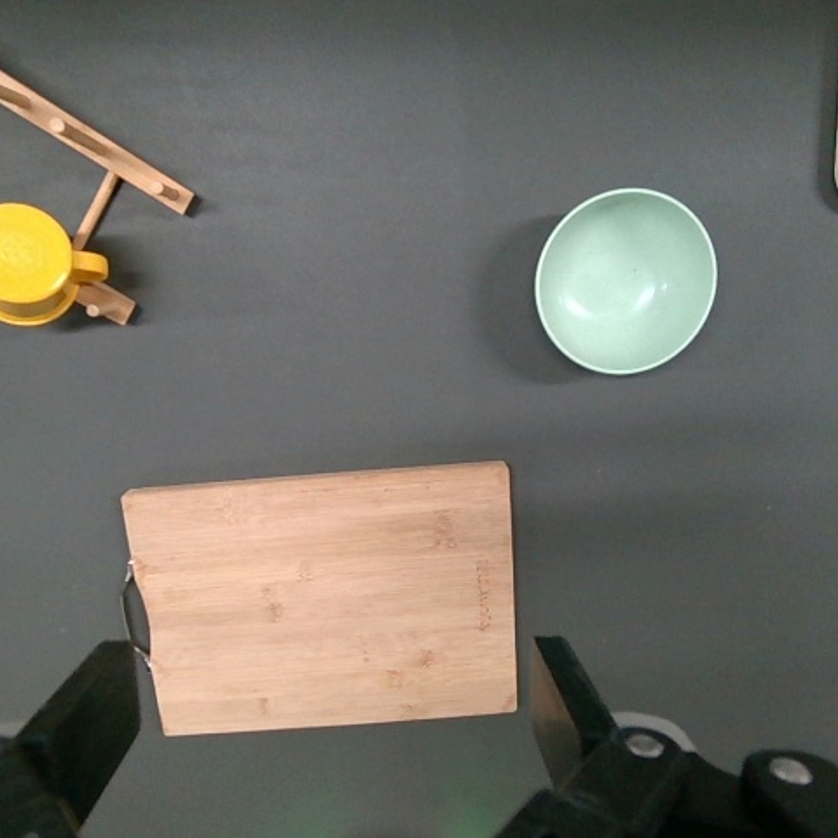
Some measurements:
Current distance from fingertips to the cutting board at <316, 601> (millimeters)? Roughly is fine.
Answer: 443 millimeters
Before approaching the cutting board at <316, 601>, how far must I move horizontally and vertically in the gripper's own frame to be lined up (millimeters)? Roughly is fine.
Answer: left: 45 millimeters, down: 129 millimeters
